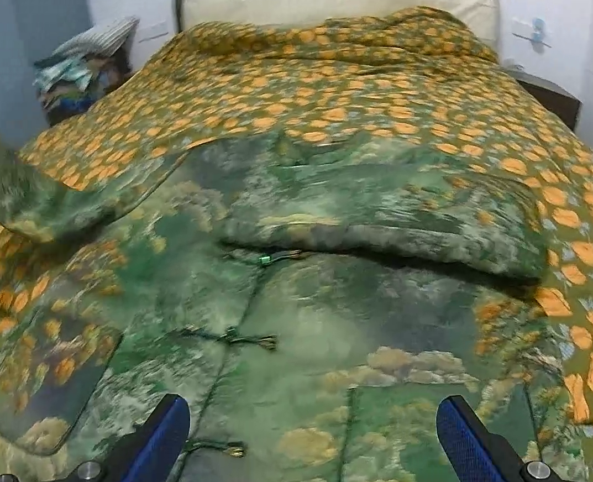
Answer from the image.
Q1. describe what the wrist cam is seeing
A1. A green printed jacket with knotted closures is laid out on a bed with an orange-patterned cover, one sleeve folded across its front, with the two gripper fingers at the bottom edge.

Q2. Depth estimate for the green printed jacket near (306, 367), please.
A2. 9.2 inches.

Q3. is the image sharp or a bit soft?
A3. a bit soft and smeary

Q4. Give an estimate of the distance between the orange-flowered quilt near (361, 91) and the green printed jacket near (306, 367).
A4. 31.4 inches.

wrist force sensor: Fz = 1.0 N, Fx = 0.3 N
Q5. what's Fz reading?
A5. 1.0 N

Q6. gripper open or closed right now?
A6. open

